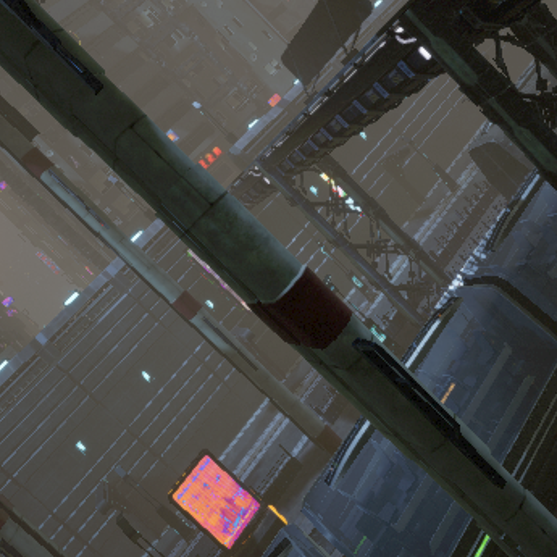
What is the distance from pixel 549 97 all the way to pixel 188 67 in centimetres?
4580

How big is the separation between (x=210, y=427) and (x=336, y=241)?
17537 millimetres

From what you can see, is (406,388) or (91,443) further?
(91,443)

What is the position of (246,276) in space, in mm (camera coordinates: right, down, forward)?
(-531, -82, 8491)

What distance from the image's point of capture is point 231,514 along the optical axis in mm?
29170

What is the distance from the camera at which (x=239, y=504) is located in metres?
29.2

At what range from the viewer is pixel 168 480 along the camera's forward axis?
35343 mm

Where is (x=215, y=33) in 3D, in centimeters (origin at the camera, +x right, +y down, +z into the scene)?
(-676, -2626, 5166)

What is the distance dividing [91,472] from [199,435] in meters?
6.81

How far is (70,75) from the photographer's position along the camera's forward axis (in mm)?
7416

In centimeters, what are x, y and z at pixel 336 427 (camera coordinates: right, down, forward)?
(284, 706, 2695)

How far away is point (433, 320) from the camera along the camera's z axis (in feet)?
50.5

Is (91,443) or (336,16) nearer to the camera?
(336,16)

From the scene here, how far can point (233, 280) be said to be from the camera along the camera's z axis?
9.39 meters

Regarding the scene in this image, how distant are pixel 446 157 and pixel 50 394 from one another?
3491 cm

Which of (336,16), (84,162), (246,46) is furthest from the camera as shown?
(246,46)

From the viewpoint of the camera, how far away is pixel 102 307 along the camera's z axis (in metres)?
34.8

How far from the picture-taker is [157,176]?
7.90 metres

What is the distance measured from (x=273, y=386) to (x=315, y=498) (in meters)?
4.88

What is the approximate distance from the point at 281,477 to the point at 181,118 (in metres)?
32.3

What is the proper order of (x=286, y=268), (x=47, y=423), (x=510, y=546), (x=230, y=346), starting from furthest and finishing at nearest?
(x=47, y=423) → (x=230, y=346) → (x=510, y=546) → (x=286, y=268)

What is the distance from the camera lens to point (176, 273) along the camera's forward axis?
117ft

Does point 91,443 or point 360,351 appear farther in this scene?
point 91,443
